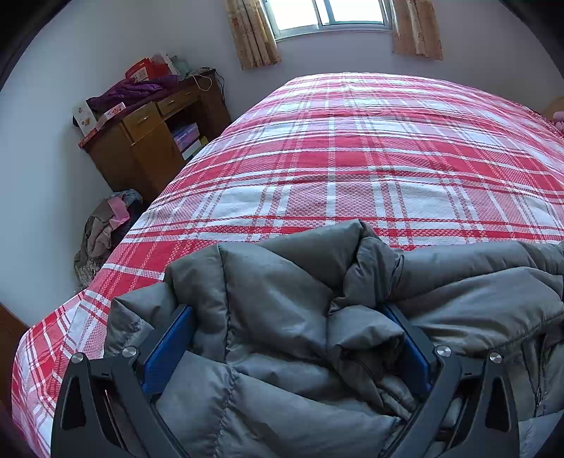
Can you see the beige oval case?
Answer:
no
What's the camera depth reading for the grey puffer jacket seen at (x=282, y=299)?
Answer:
9.5 centimeters
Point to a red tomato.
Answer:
not found
